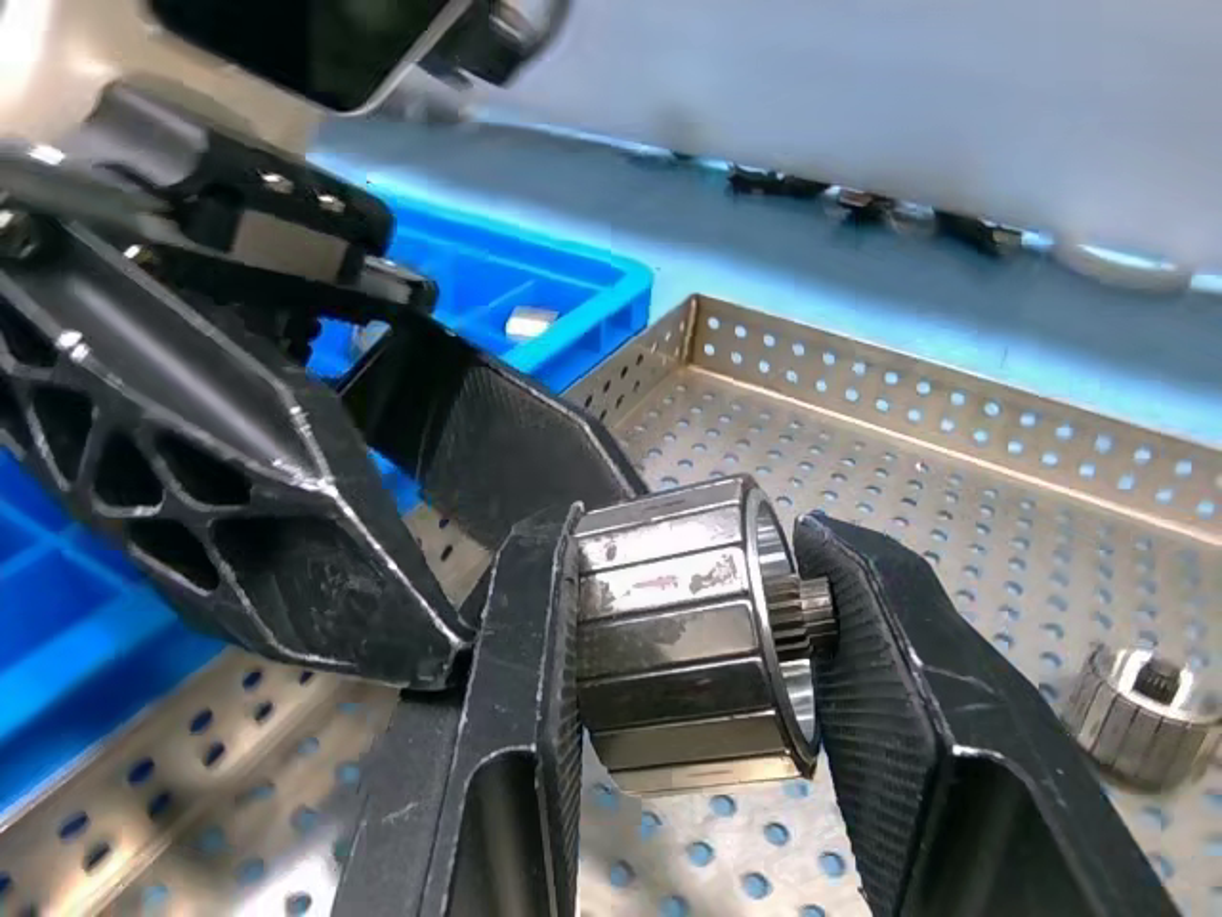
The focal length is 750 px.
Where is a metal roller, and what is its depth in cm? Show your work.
Pixel: (701, 629)
Edges: (683, 487), (722, 785)
Apparent size = sqrt((722 - 683)^2 + (785 - 487)^2) = 301 px
True size ≈ 3.5 cm
Depth = focal length * true size / apparent size = 750 * 3.5 / 301 = 8.7 cm
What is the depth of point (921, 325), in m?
0.448
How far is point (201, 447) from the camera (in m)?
0.078
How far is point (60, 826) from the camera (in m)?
0.149
